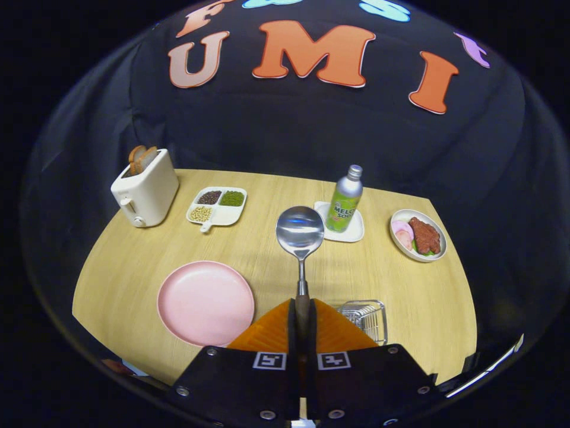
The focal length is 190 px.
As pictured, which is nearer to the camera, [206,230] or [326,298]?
[326,298]

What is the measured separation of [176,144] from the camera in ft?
2.58

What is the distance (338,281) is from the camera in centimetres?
36.9

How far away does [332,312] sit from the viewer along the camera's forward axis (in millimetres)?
109

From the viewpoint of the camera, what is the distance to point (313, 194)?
0.60 m

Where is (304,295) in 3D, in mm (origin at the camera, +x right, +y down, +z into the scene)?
(14, 70, 133)

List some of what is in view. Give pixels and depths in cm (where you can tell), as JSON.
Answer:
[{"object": "wire cutlery holder", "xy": [364, 318]}, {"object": "green bottle", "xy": [344, 202], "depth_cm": 38.7}, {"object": "cream toaster", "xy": [145, 189], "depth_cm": 39.2}, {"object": "table", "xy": [393, 285], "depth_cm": 35.0}, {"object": "metal spoon", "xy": [299, 230]}, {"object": "pink plate", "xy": [205, 302], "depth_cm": 31.9}]

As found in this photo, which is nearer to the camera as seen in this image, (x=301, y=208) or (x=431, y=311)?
(x=301, y=208)

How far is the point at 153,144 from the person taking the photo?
76.5cm

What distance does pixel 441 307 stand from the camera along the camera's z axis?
0.29 metres

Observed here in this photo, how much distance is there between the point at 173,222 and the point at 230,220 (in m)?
0.17

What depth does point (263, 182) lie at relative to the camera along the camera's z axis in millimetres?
641

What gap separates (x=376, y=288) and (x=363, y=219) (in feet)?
0.75

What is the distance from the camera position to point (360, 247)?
17.04 inches

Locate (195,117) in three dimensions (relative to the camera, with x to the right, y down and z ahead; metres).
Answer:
(-0.372, -0.446, 0.640)

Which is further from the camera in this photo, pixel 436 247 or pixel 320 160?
pixel 320 160

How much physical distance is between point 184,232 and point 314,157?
0.51 meters

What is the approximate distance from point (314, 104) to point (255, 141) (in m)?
0.27
